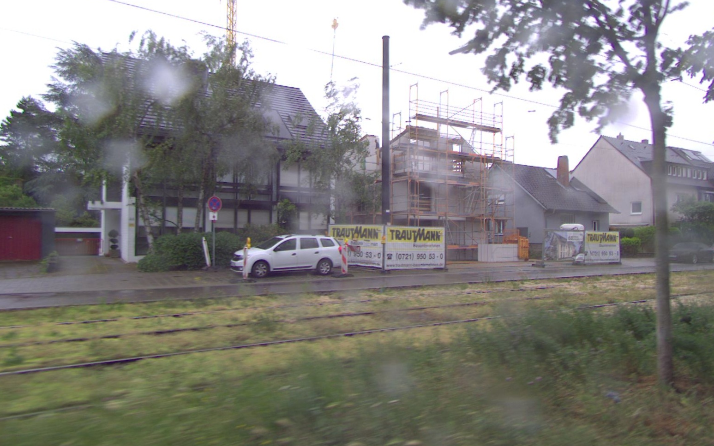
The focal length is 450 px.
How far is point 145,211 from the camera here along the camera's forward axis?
60.1ft

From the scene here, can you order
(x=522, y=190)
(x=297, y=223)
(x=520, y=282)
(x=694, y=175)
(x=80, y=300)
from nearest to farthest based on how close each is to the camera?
(x=80, y=300), (x=520, y=282), (x=297, y=223), (x=522, y=190), (x=694, y=175)

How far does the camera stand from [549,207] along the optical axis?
38437 millimetres

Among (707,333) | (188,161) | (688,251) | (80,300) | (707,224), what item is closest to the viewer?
(707,333)

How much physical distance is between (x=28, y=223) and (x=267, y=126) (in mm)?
12659

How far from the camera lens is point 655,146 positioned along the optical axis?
5300 centimetres

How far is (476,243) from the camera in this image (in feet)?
92.4

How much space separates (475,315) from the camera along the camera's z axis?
8678 millimetres

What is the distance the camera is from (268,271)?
1755 cm

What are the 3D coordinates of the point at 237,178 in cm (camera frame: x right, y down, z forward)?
(-575, -206, 2143)

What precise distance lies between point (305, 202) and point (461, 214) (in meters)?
11.2

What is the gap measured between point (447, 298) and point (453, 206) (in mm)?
22798

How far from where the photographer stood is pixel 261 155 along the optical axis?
62.1ft

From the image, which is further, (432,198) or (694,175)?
(694,175)

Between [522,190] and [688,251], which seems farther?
[522,190]

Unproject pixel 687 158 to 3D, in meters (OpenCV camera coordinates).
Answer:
(38.51, -7.22, 55.24)

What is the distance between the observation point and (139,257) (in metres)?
18.4

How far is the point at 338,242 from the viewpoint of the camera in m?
18.3

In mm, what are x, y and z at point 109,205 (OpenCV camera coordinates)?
(-13835, -949, 24697)

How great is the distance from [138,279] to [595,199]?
1561 inches

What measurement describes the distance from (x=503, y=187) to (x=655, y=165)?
933 inches

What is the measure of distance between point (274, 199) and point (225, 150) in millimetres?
8162

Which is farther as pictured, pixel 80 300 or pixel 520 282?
pixel 520 282
